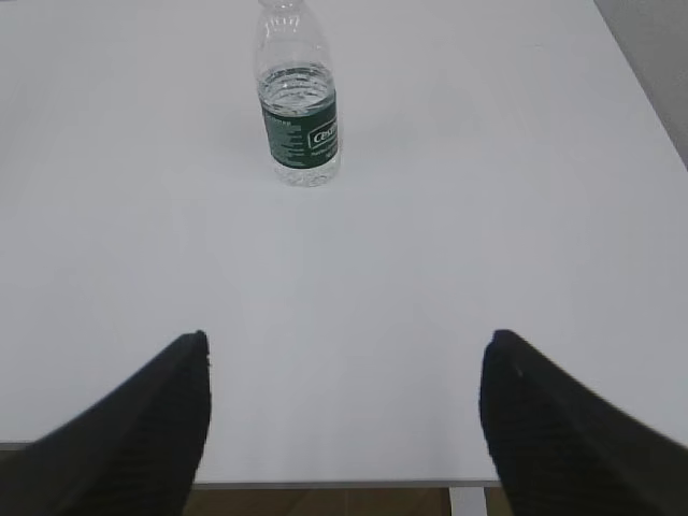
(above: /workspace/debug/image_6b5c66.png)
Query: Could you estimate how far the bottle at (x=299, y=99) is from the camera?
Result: 388 millimetres
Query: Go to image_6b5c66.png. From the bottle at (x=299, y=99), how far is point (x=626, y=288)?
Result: 275 millimetres
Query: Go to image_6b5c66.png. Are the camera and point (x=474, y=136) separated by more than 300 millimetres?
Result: yes
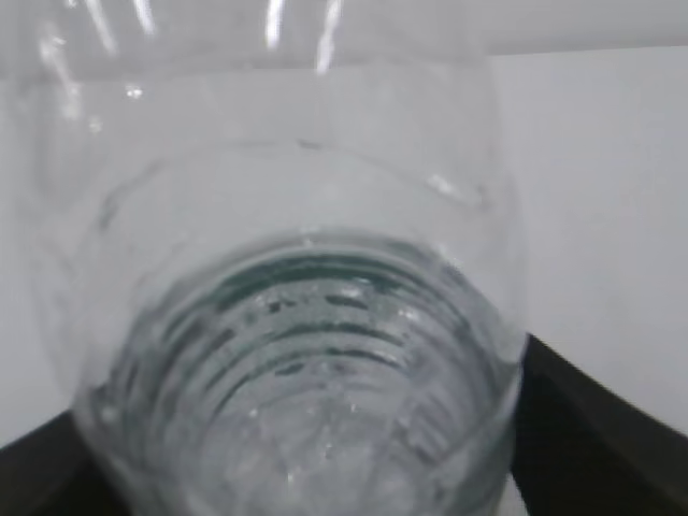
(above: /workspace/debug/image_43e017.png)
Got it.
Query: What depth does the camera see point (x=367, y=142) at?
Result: 296 millimetres
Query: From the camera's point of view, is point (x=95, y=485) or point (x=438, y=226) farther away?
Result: point (x=438, y=226)
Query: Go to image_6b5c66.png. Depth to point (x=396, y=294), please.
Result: 386 millimetres
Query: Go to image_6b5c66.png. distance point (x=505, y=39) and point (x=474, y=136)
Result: 162 millimetres
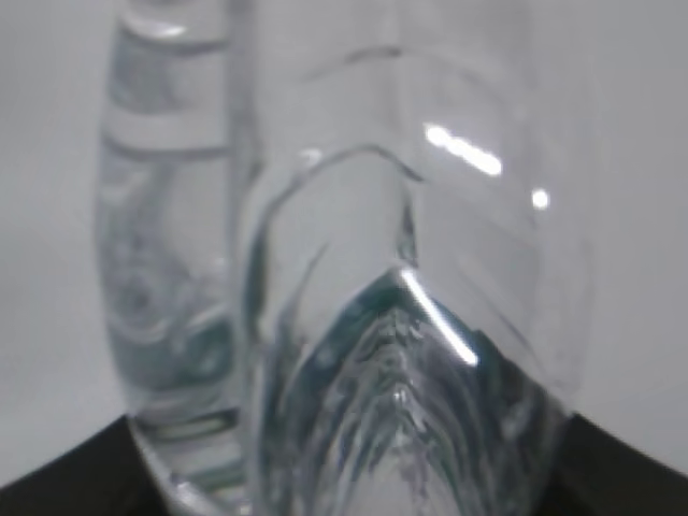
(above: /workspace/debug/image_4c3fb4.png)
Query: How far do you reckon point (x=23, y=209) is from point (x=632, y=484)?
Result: 239 millimetres
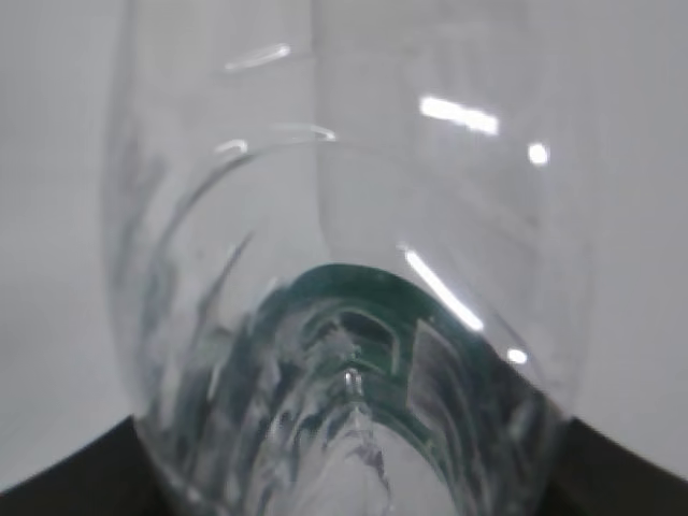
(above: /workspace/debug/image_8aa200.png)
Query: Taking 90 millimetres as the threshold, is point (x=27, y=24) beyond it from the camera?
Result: yes
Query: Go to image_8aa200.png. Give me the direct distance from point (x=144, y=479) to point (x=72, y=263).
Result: 204 millimetres
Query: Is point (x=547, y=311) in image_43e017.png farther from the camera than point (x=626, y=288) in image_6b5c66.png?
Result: no
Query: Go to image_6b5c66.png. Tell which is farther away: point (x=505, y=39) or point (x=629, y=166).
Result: point (x=505, y=39)
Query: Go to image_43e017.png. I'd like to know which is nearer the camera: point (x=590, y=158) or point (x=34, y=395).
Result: point (x=34, y=395)
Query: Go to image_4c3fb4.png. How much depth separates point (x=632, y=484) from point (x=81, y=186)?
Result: 190 millimetres
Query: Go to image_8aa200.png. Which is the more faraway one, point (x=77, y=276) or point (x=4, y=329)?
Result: point (x=77, y=276)
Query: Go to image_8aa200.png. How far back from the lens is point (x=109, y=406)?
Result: 264 millimetres
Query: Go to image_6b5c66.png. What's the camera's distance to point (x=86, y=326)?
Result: 377 millimetres
